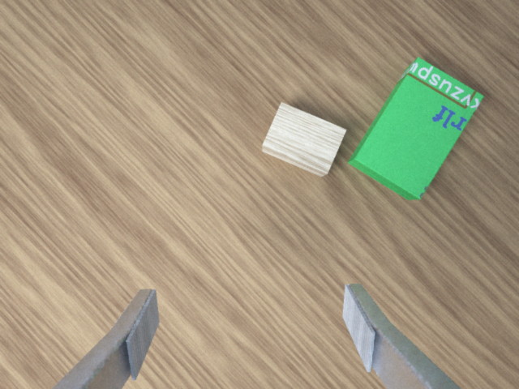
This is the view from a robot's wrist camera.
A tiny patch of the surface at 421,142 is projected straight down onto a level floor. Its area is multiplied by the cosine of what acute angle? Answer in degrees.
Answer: 0 degrees
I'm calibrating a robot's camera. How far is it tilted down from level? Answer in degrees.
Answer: 87 degrees
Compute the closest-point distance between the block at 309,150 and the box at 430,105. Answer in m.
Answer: 0.012 m
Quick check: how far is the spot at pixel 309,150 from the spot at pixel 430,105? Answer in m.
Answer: 0.083 m
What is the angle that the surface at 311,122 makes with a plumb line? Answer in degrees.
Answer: 90 degrees
